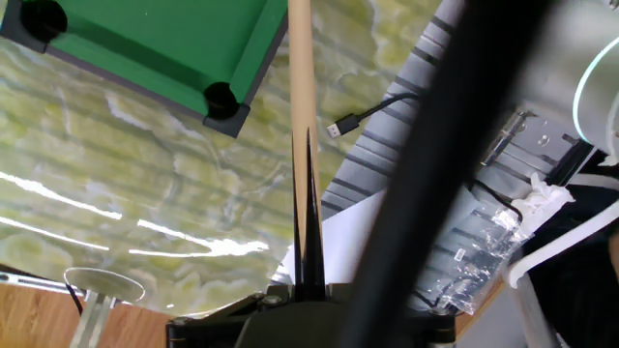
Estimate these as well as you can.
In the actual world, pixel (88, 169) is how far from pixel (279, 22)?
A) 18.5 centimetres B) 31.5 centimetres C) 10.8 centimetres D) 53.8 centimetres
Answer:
B) 31.5 centimetres
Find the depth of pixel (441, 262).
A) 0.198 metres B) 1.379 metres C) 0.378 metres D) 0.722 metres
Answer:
D) 0.722 metres
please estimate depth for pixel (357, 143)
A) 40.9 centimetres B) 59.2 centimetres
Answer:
B) 59.2 centimetres
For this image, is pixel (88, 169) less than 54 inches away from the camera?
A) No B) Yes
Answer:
B) Yes
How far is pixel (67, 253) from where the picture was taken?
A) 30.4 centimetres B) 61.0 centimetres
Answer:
B) 61.0 centimetres
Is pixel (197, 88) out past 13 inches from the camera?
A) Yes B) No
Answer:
A) Yes
